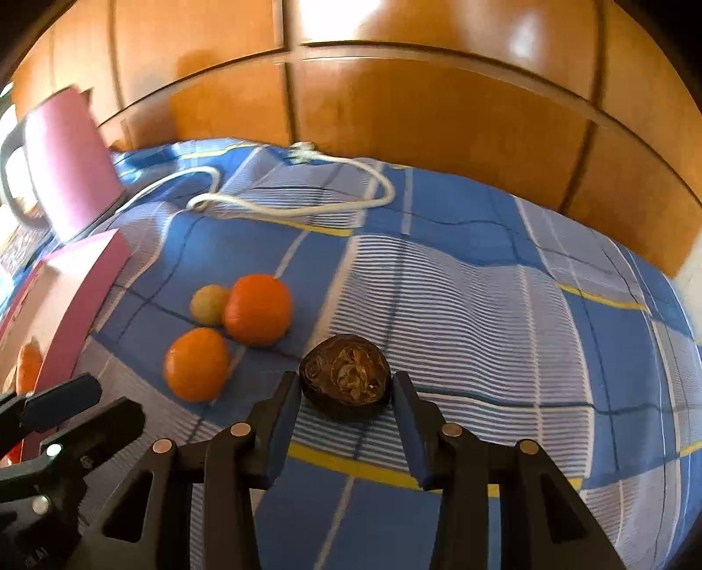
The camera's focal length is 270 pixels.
Is it the case that point 155,386 is closer to the camera than point 478,144? Write 1 for yes and 0 for no.
1
how far away is point 256,286 from the camera in this shot
Tell me briefly.
Approximately 12.9 centimetres.
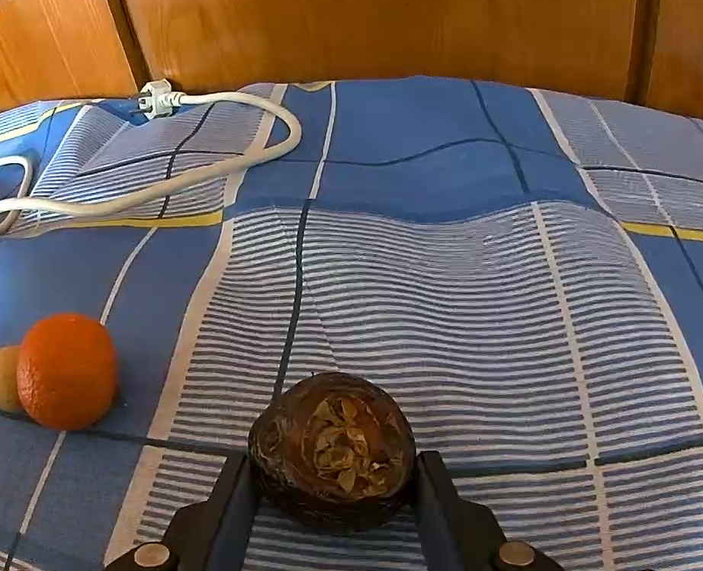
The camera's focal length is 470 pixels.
Is it the case that point 121,562 is closer to the camera than point 597,566? Write 1 for yes and 0 for no.
1
how far away is point 174,338 from the camera in this shot
Tell me briefly.
Approximately 15.7 centimetres.
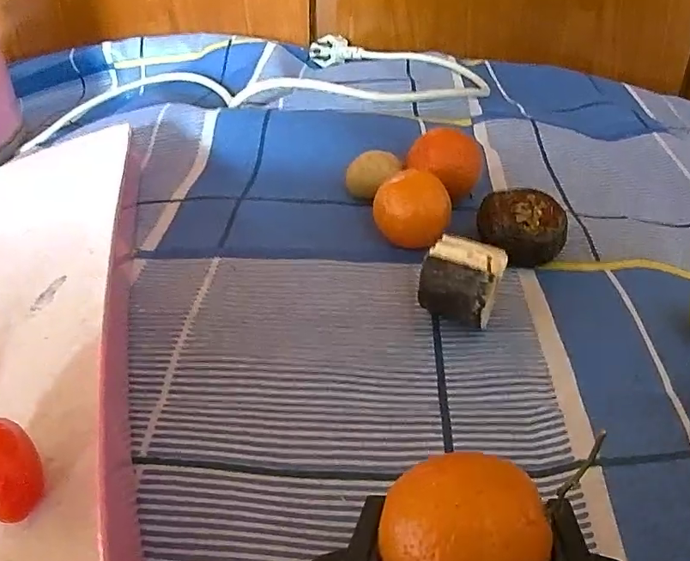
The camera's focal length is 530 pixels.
Is it the case that point 513,509 is closer to the camera than point 258,12? Write 1 for yes and 0 for no.
1
how far away is point 674,46 from the camera in this shot
Tell me briefly.
Approximately 42.8 centimetres.
